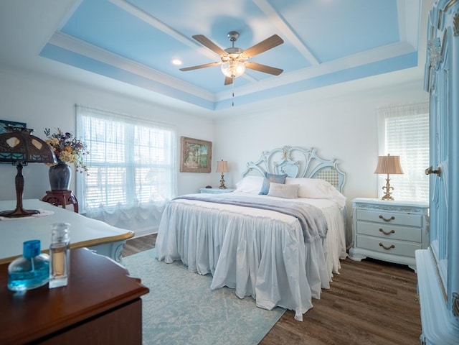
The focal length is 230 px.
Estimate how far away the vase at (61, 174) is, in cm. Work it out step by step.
Edges: (59, 161), (59, 190)
True size ≈ 35.8 cm
Apparent size = 190 − 161 = 29 px
Distance from the camera = focal length × true size / apparent size = 230 × 35.8 / 29 = 283.9 cm
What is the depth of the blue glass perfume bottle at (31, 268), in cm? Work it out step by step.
Edges: (28, 240), (28, 290)
True size ≈ 12.9 cm
Apparent size = 290 − 240 = 50 px
Distance from the camera = focal length × true size / apparent size = 230 × 12.9 / 50 = 59.3 cm
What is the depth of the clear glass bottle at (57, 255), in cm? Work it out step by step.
Edges: (60, 222), (59, 287)
True size ≈ 17.3 cm
Apparent size = √((60 − 59)² + (287 − 222)²) = 65 px
Distance from the camera = focal length × true size / apparent size = 230 × 17.3 / 65 = 61.2 cm
